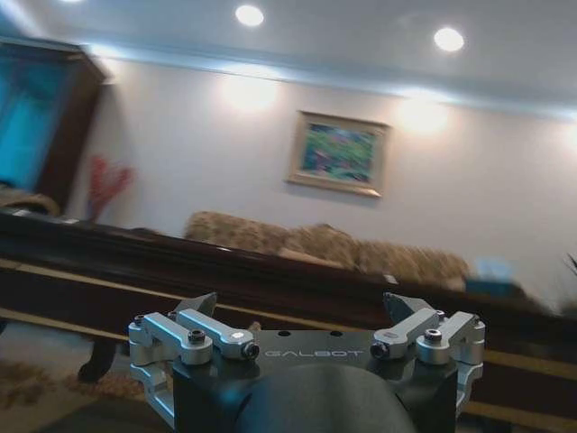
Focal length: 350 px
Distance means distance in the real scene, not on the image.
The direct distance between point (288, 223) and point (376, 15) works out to 5.6 feet.
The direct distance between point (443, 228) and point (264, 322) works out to 8.4 feet.
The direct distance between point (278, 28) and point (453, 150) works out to 5.9 feet.
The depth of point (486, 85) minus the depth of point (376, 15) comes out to 1.5 feet.
